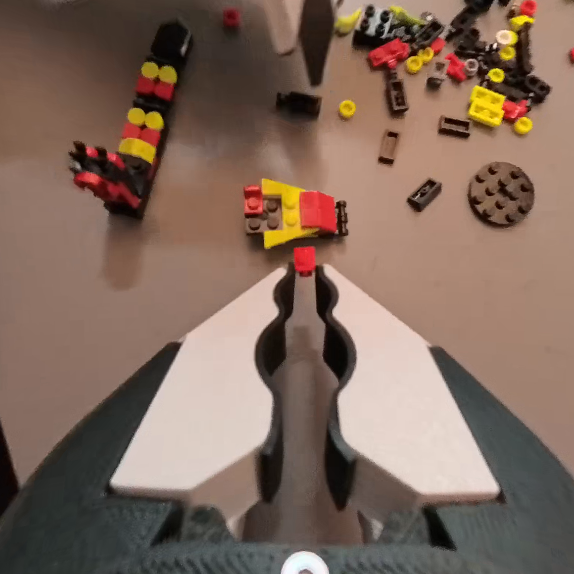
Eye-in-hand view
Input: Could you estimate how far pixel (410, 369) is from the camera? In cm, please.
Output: approximately 8.5 cm
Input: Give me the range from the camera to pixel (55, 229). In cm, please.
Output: approximately 19.1 cm
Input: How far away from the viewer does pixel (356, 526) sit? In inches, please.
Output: approximately 6.4 in
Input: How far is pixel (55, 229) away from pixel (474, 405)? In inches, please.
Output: approximately 7.5 in
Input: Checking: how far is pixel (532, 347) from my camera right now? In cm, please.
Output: approximately 17.8 cm
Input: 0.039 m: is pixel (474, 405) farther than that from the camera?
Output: yes
